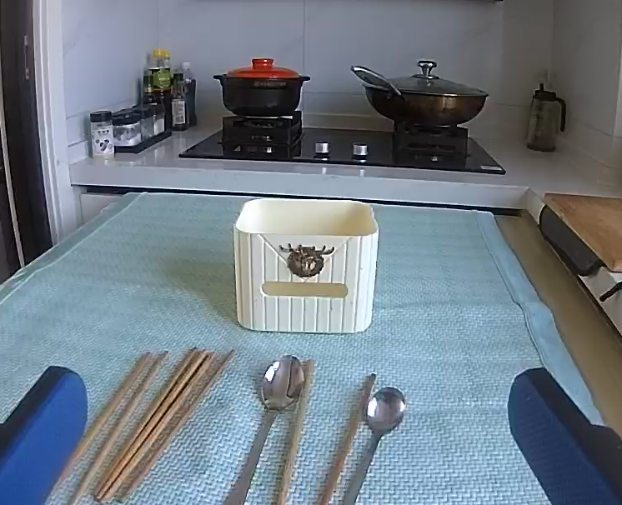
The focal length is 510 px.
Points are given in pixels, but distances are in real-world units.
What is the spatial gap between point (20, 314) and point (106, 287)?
0.13m

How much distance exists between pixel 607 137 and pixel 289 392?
981 millimetres

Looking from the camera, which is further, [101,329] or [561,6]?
[561,6]

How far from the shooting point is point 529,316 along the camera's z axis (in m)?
0.62

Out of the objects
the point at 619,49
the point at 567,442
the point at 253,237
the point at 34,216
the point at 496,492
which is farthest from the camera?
the point at 34,216

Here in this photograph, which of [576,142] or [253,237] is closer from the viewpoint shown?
[253,237]

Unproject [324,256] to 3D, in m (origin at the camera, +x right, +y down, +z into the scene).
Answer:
(0.015, 0.004, 0.557)

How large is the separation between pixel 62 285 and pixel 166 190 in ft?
1.47

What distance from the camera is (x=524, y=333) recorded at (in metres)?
0.59

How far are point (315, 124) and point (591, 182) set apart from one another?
83.8cm

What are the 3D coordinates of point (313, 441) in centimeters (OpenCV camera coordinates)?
(0.3, 16.8, 43.3)

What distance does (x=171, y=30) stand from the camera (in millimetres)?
1482

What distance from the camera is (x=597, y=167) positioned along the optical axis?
1085mm

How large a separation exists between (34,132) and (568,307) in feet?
3.54

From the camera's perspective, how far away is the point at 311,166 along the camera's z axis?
3.554ft

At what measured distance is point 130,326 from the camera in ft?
1.95

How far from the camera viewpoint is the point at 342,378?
1.690 ft

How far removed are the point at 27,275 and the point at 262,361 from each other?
16.17 inches

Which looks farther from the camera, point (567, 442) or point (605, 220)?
point (605, 220)

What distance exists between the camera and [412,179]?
101.0 centimetres

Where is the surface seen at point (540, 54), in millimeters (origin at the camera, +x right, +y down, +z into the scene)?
(713, -596, 1378)

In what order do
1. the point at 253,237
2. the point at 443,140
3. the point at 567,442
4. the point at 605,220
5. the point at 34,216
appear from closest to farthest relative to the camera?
the point at 567,442 < the point at 253,237 < the point at 605,220 < the point at 34,216 < the point at 443,140

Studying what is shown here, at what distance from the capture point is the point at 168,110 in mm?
1433
